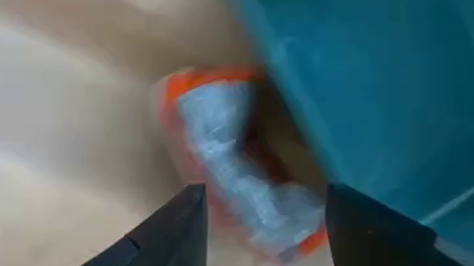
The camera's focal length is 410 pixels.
- Once the photo is flipped left to right, which side of the frame holds the teal tray at (x=390, y=53), right or left?
a. left
b. right
- a
- Sliding the teal tray at (x=390, y=53) straight sideways out of the frame, which way is the shorter trip, right or left?
a. right
b. left
- a
